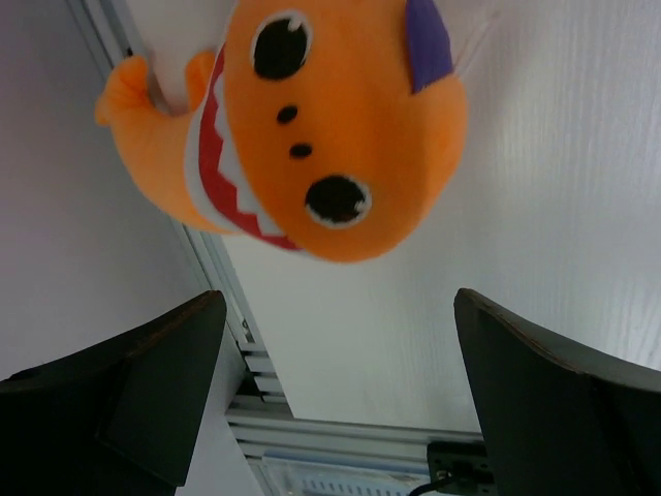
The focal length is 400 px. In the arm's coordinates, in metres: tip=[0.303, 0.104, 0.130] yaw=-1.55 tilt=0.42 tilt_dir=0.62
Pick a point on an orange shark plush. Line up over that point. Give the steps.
Orange shark plush: at (317, 145)
Spot straight below the gripper: (385, 188)
Error right in the image ~ -0.010 m
Error up in the image ~ 0.053 m
Image right, in the arm's axes = (cos(yaw), sin(yaw)) = (cos(-1.55), sin(-1.55)) = (0.021, -1.000)
Image up, in the arm's axes = (-sin(yaw), cos(yaw)) = (1.000, 0.021)
Move = error right * image right + error up * image up = -0.010 * (0.021, -1.000) + 0.053 * (1.000, 0.021) = (0.053, 0.011) m
New position = tip + move = (0.303, 0.104) + (0.053, 0.011) = (0.356, 0.115) m
Length of the move = sqrt(0.053**2 + 0.011**2) = 0.054 m
Lined up to begin with (within 0.02 m)? 0.054 >= 0.02, so no
